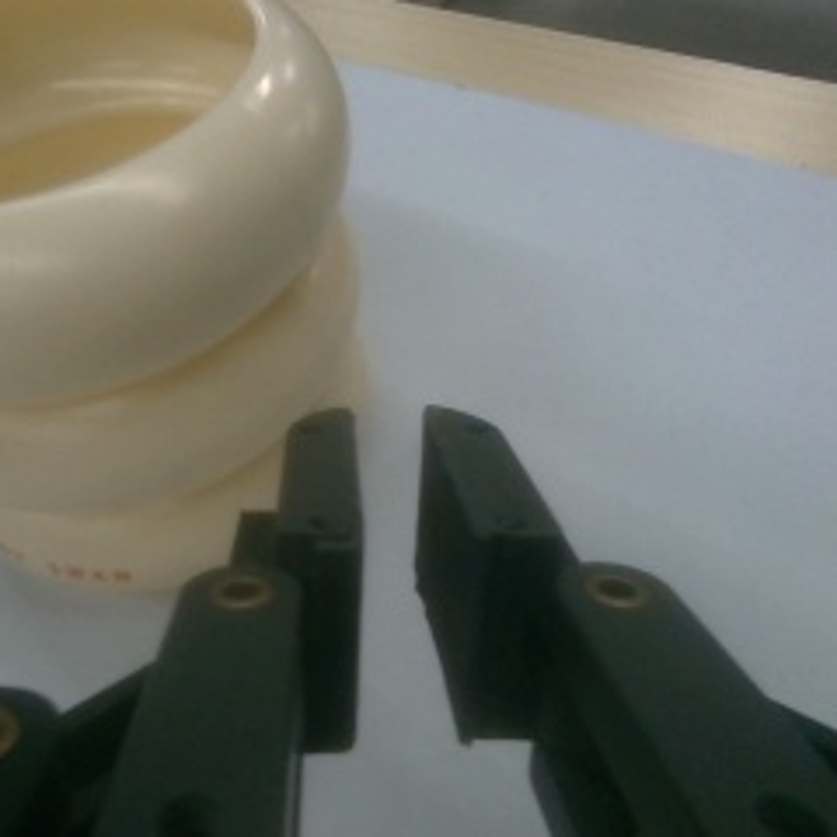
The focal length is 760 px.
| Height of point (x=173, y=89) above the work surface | 7.8 centimetres |
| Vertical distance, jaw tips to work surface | 6.6 centimetres |
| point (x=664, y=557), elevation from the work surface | 0.0 centimetres |
